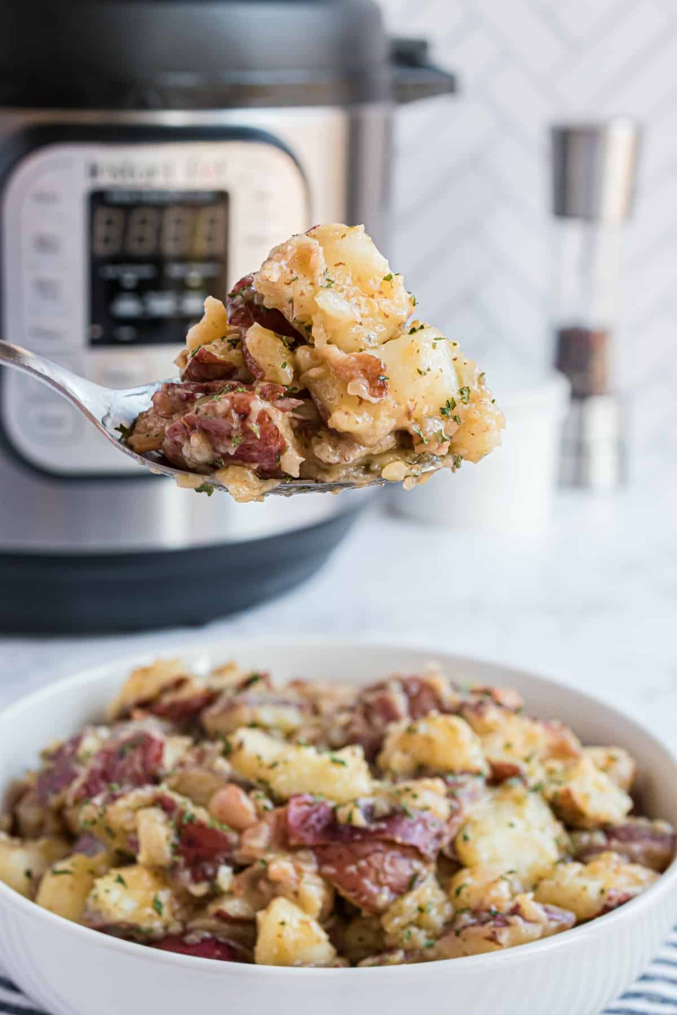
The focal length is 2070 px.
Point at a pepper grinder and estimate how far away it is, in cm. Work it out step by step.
Location: (590, 289)
Opposite edges: (588, 487), (590, 125)
Size in the image = sqrt((590 - 588)^2 + (487 - 125)^2) = 362 px
True size ≈ 20.5 cm
Distance from the camera = focal length * true size / size in the image = 2070 * 20.5 / 362 = 117.2 cm
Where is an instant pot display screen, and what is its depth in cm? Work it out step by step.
Location: (154, 262)
Opposite edges: (111, 343), (191, 191)
Size in the image = sqrt((191 - 111)^2 + (343 - 191)^2) = 172 px
True size ≈ 6.9 cm
Distance from the camera = focal length * true size / size in the image = 2070 * 6.9 / 172 = 83.0 cm
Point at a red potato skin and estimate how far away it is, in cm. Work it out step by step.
Location: (366, 851)
Opposite edges: (288, 830), (425, 865)
Size in the image = sqrt((425 - 288)^2 + (865 - 830)^2) = 141 px
True size ≈ 4.2 cm
Distance from the camera = focal length * true size / size in the image = 2070 * 4.2 / 141 = 61.7 cm
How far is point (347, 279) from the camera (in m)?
0.601
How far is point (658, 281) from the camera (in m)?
1.248
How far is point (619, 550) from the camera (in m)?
1.060
